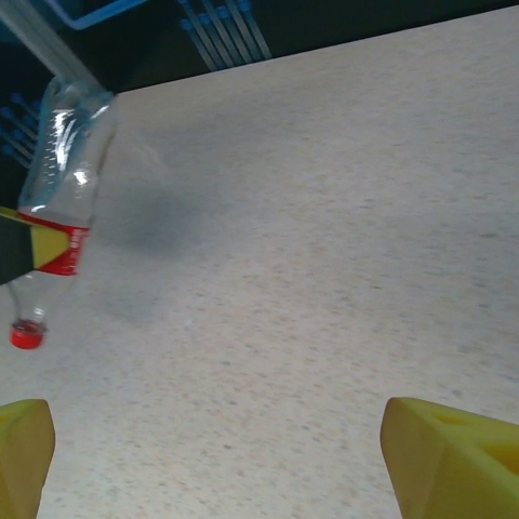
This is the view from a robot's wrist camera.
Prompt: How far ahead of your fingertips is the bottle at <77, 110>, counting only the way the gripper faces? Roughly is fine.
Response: 30 centimetres

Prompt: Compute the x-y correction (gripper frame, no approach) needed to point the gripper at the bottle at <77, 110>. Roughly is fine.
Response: 11 centimetres left / 3 centimetres up

